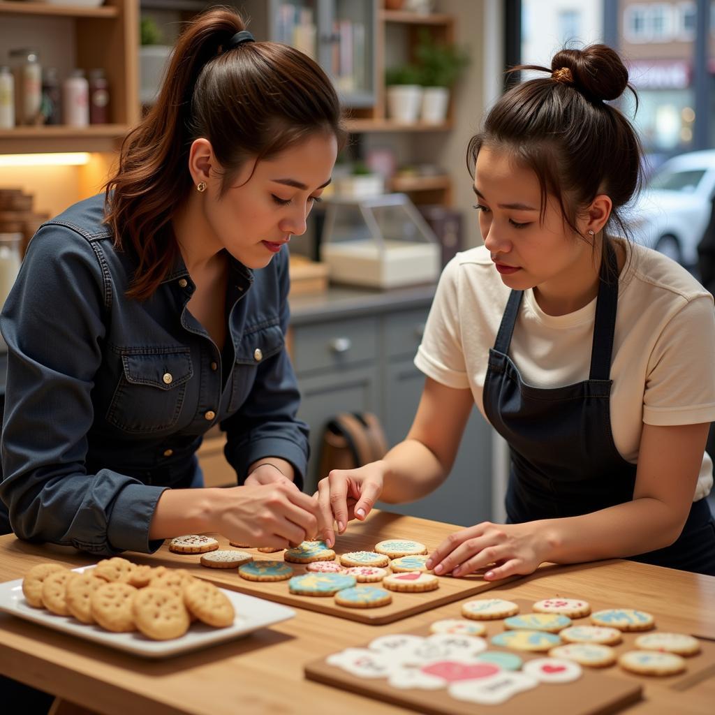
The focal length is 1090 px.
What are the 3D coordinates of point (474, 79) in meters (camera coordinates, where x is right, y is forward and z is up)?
(0.49, 4.51, 1.16)

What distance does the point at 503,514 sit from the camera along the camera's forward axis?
4.30 m

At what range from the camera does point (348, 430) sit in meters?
3.51

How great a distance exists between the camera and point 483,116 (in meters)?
1.74

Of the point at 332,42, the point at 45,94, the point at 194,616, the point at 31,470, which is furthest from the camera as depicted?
the point at 332,42

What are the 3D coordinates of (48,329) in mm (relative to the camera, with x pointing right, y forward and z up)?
(-432, 1517, 39)

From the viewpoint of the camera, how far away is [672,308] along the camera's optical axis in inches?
64.4

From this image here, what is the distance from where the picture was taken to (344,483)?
164cm

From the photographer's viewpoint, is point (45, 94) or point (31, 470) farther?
point (45, 94)

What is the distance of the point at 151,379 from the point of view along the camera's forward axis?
1637 mm

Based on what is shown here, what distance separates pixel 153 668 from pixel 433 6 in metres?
3.95

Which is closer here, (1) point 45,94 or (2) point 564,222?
(2) point 564,222

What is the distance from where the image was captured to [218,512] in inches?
57.9

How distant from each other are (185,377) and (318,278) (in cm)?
221

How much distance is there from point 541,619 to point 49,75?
267 cm

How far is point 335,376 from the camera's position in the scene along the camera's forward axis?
142 inches

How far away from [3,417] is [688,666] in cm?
101

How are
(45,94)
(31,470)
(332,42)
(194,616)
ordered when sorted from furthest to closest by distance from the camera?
1. (332,42)
2. (45,94)
3. (31,470)
4. (194,616)

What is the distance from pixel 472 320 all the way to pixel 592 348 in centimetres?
25

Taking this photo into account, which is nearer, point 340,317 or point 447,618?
point 447,618

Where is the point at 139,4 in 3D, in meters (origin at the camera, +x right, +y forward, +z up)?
(-0.75, 3.74, 1.22)

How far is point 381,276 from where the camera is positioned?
3.85 m

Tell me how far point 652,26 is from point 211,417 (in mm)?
3196
